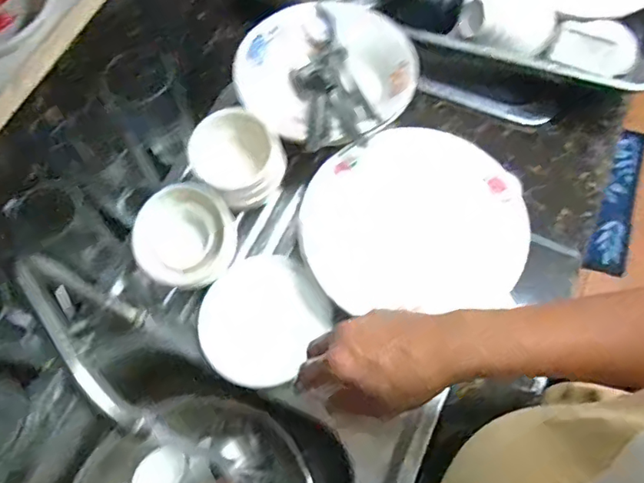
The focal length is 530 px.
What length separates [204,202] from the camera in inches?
24.10

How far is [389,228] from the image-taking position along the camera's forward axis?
616 mm

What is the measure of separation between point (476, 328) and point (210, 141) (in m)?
0.36

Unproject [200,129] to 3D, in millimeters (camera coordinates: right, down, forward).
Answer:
(-138, -127, 610)

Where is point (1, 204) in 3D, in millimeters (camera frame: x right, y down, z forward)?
(-328, -37, 555)

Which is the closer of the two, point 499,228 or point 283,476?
point 499,228

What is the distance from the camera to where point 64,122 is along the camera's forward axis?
0.57 metres

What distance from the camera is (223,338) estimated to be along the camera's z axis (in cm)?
61.1

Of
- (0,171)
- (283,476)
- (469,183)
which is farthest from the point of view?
(283,476)

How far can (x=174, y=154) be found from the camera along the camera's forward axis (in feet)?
2.40

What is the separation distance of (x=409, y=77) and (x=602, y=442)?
0.50 meters

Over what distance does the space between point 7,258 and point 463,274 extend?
0.48m

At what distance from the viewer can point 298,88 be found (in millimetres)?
688

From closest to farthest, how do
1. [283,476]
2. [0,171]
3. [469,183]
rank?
[0,171]
[469,183]
[283,476]

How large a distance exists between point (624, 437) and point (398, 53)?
0.54 meters

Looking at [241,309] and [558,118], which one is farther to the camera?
[558,118]

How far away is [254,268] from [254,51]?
0.28 meters

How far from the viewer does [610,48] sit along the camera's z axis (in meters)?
0.65

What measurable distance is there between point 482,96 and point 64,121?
514 mm

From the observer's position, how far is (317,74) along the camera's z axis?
692mm

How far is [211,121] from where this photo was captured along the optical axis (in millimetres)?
611

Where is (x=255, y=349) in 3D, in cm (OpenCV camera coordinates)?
(-7.6, 12.3, 60.9)

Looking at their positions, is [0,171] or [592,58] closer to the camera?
[0,171]
